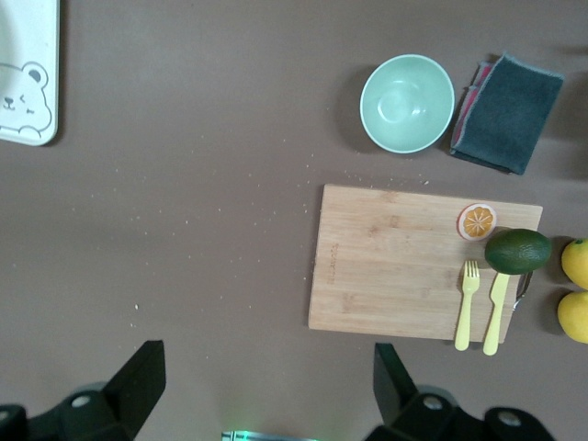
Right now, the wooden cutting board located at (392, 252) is 16.2 in from the gripper tips.
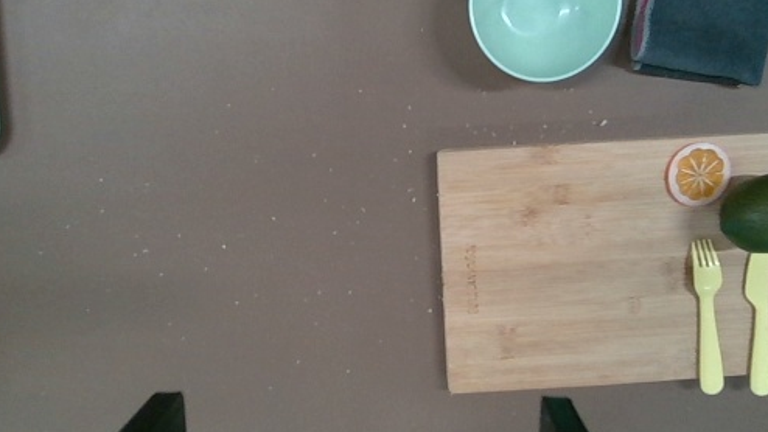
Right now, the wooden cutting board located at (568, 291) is 17.0 in from the gripper tips.
